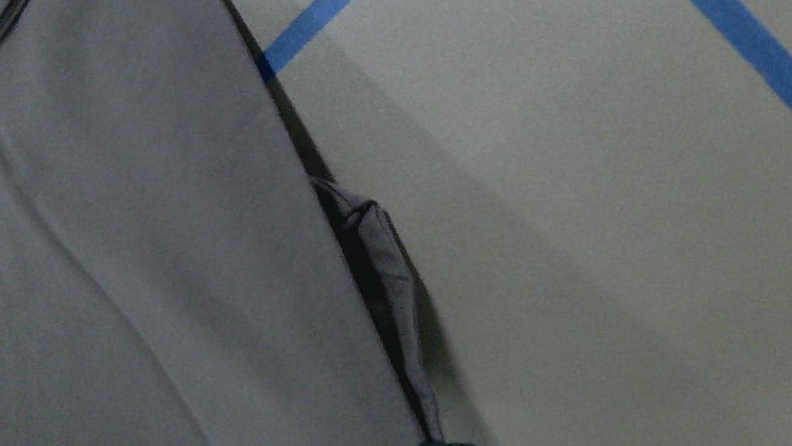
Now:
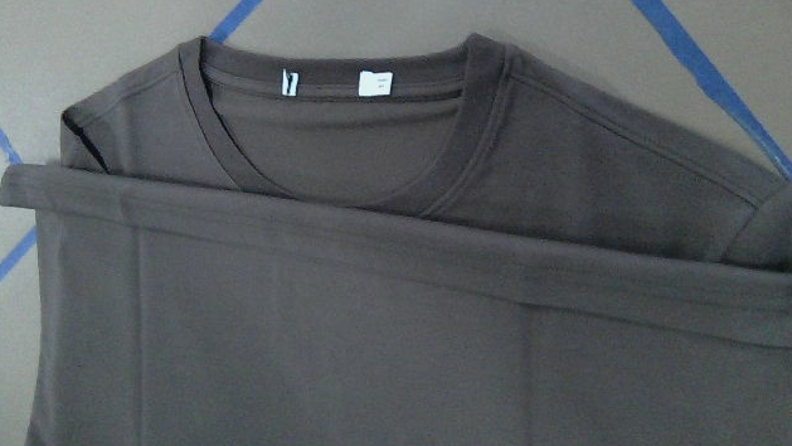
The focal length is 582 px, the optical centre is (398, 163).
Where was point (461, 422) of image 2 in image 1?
out of view
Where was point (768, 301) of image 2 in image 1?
out of view
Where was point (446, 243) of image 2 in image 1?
out of view
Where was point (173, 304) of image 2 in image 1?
out of view
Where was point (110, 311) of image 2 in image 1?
out of view
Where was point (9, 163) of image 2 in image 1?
out of view
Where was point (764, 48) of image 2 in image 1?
out of view
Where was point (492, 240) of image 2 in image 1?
out of view
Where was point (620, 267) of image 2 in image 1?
out of view
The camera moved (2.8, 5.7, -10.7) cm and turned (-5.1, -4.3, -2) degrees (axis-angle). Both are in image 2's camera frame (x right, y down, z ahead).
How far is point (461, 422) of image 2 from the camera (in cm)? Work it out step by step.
Match in image 1: out of view, so can't triangulate
Depth ≈ 32.0 cm
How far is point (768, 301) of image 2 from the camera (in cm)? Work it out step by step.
Match in image 1: out of view, so can't triangulate
Depth ≈ 25.9 cm
